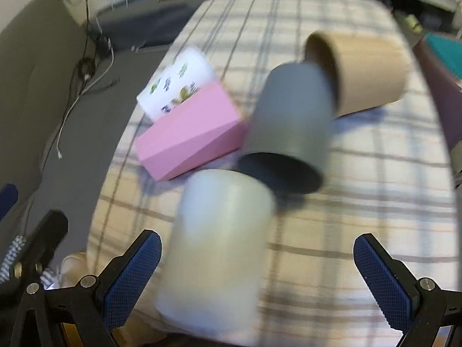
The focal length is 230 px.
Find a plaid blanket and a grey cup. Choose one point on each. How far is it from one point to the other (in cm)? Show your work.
Plaid blanket: pixel (389, 185), depth ≈ 19.5 cm
Grey cup: pixel (287, 143), depth ≈ 14.9 cm
Difference across the image ≈ 11.1 cm
Depth difference = 19.5 - 14.9 = 4.6 cm
Straight-line distance = sqrt(difference across the image^2 + depth difference^2) = sqrt(11.1^2 + 4.6^2) = 12.0 cm
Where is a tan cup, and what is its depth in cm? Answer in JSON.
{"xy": [366, 68], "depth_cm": 17.1}
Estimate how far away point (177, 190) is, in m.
0.217
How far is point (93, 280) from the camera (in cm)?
6.1
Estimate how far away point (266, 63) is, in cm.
28.4
